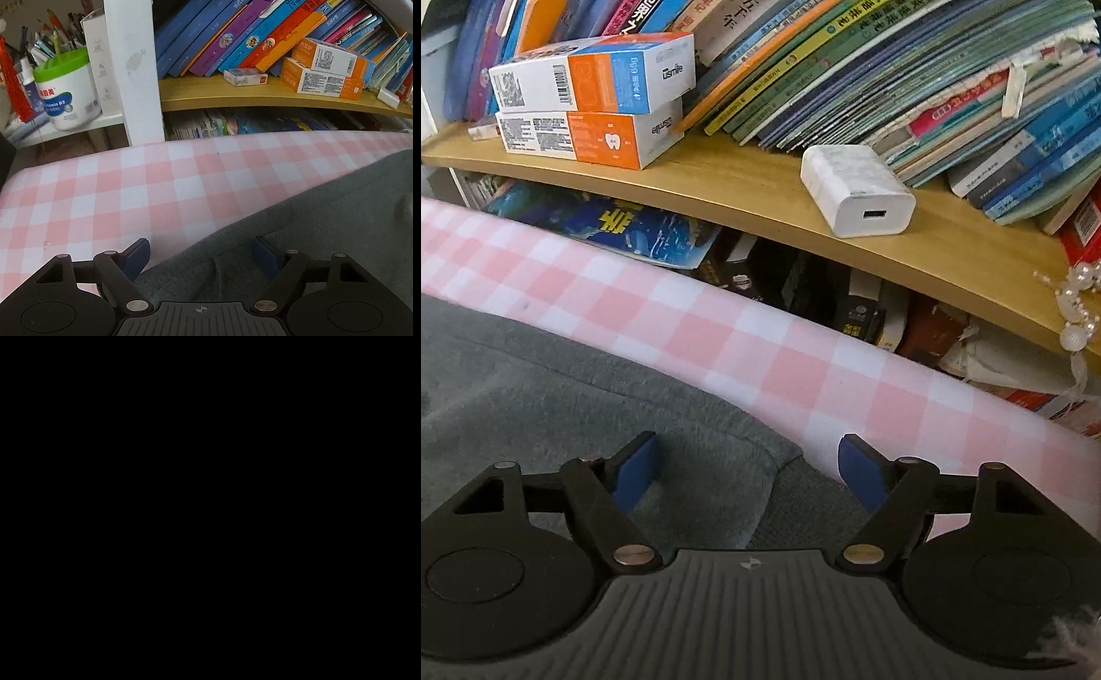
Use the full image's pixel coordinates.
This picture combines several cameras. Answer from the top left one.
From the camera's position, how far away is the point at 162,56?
25.7 cm

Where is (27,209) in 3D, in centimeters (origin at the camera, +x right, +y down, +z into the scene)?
(-18.5, 3.8, 16.9)

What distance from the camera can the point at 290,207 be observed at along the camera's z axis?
0.171 metres

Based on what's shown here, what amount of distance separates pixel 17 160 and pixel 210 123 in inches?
11.69

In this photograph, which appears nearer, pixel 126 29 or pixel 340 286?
pixel 340 286

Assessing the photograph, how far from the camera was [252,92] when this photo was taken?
0.865 ft

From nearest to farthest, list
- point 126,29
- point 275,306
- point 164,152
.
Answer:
point 275,306 < point 126,29 < point 164,152

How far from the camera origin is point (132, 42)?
0.532 feet

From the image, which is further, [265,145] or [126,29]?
[265,145]

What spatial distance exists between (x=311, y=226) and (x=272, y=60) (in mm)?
231

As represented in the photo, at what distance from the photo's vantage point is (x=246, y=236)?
0.144 m

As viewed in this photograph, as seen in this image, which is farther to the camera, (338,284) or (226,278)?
(226,278)

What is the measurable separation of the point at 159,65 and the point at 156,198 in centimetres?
17.9

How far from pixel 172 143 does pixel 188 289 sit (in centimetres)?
16.3

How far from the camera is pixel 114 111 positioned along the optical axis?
0.919 ft

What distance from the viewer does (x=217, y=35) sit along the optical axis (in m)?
0.250

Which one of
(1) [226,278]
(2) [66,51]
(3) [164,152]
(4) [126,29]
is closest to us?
(1) [226,278]

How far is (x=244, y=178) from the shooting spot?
21.0 cm

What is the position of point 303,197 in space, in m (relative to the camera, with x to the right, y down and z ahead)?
(0.086, 0.024, 0.181)

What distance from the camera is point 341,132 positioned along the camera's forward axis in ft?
0.947

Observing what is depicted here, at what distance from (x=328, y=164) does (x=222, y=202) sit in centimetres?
14.3

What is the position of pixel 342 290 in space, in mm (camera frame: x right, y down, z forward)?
(48, 41, 57)

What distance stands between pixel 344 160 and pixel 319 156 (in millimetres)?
39
